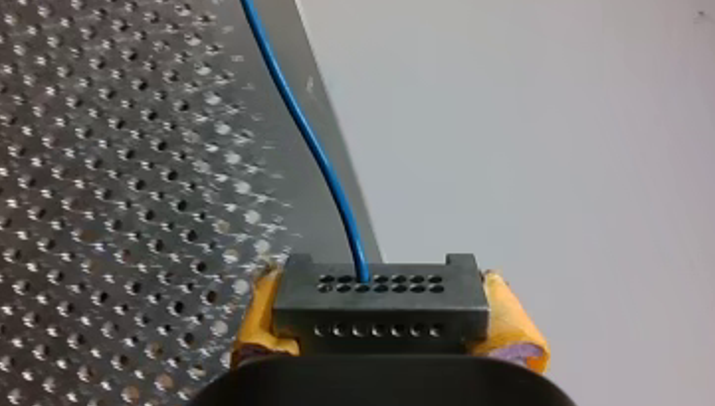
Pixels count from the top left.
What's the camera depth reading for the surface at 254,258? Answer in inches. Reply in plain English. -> The depth of the surface at 254,258 is 14.8 inches.
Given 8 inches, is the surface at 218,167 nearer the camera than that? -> No
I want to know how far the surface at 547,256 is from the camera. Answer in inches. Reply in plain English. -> Judging by eye, the surface at 547,256 is 16.3 inches from the camera.
